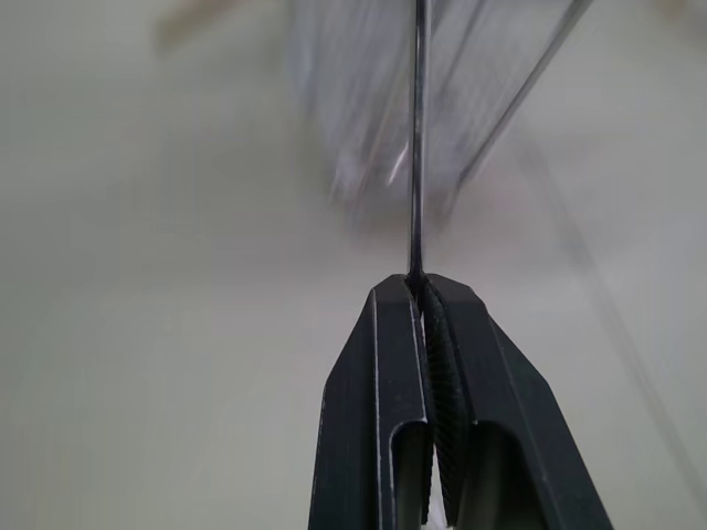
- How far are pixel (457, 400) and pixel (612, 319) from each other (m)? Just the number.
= 0.241
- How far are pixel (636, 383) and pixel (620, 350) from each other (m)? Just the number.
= 0.019
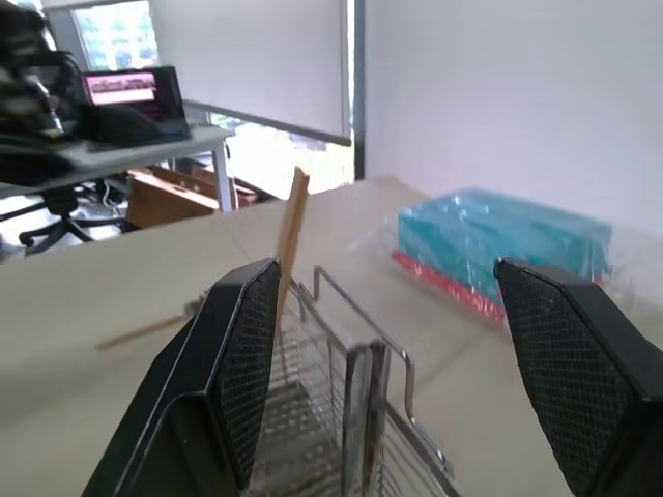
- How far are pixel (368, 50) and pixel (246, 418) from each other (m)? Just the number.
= 1.015
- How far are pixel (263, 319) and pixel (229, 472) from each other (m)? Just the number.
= 0.029
